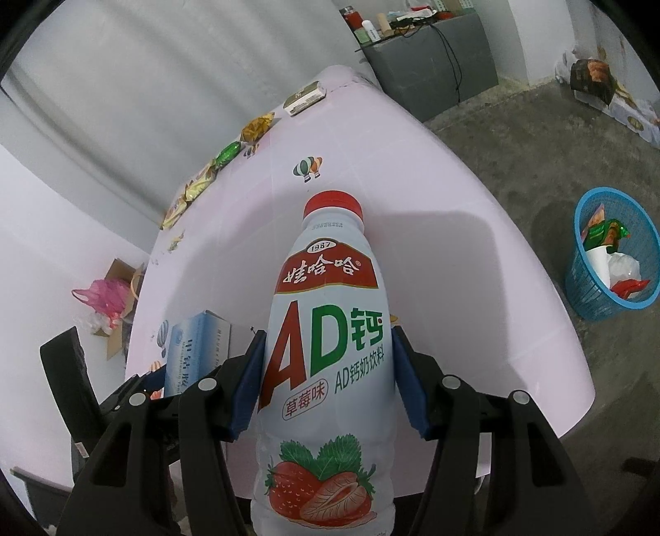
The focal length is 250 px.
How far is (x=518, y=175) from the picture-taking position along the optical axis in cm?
58.7

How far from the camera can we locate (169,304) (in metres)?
0.332

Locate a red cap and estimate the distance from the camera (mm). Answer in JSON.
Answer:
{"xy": [333, 202], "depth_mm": 153}

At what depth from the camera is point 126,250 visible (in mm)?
1015

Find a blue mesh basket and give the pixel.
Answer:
(611,297)

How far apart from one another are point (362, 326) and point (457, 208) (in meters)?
0.117

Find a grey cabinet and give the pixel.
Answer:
(437, 54)

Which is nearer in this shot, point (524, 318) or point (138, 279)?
point (524, 318)

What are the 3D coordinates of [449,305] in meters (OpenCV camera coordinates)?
(0.071, 0.018, 0.133)

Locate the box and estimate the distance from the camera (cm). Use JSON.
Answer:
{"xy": [198, 351], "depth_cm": 18.8}

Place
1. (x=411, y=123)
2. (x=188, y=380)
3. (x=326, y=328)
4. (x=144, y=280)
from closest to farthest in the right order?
(x=326, y=328), (x=188, y=380), (x=411, y=123), (x=144, y=280)

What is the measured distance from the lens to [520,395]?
0.199 ft

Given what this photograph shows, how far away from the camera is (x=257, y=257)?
0.251 meters

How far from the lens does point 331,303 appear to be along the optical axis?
0.099m

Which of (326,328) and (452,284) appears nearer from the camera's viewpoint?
(326,328)

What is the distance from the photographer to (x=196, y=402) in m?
0.064

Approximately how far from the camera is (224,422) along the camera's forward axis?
2.46 inches

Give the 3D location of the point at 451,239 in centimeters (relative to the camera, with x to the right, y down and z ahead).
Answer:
(8.1, -2.2, 14.9)

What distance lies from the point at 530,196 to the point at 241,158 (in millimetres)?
774

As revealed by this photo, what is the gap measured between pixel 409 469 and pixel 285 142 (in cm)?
41.6

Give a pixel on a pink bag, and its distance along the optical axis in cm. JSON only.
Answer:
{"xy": [109, 297], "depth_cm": 95.0}

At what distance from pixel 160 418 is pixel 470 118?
118.6 cm
